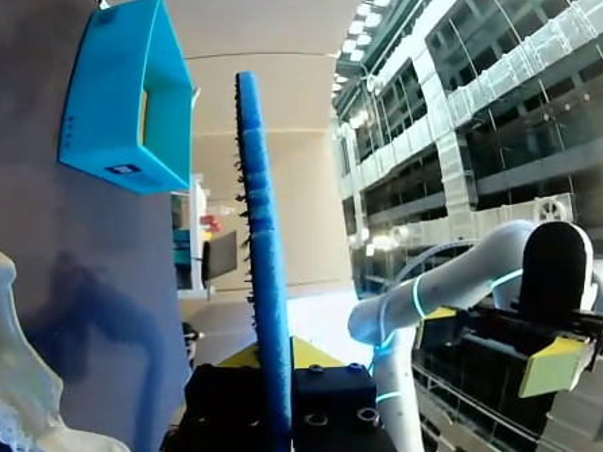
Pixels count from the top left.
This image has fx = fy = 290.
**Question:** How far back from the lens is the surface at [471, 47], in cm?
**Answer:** It's about 377 centimeters away.

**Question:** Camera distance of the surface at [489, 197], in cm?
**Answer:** It's roughly 439 centimeters from the lens.

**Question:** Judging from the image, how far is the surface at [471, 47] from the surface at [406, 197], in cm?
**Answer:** Estimated: 382 centimeters.

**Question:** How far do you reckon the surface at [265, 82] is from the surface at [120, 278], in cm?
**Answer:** roughly 233 centimeters

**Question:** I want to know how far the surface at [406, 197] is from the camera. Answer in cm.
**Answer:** 654 centimeters or so.

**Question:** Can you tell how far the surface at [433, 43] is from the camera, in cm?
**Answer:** 447 centimeters.

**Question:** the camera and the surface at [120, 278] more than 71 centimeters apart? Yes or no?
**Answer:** no

